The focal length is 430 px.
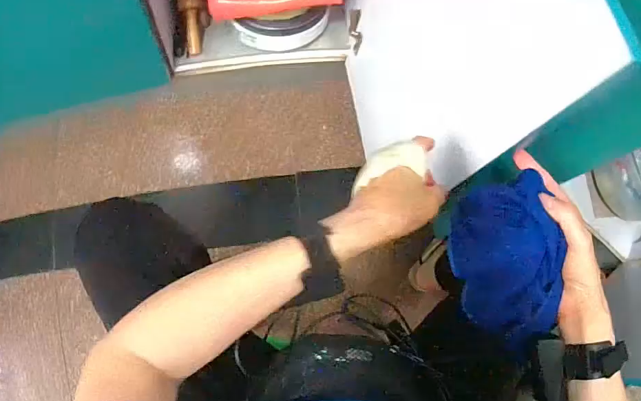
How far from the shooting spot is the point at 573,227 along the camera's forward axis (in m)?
0.322

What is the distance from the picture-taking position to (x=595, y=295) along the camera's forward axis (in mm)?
325

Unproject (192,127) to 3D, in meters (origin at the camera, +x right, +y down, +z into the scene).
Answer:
(-0.315, -0.188, 1.012)

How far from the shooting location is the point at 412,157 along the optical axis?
0.406 metres

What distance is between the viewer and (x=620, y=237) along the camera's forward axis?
3.175 ft

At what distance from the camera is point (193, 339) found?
27.8 cm

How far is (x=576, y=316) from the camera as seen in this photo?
0.337m

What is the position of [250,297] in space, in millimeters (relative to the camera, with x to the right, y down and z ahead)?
(-52, 70, 302)

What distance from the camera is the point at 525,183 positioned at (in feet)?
1.172

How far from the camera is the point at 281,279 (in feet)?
1.033

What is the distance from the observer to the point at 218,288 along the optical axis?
289 millimetres

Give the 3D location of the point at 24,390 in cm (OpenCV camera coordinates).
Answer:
(-77.2, 43.7, 80.5)
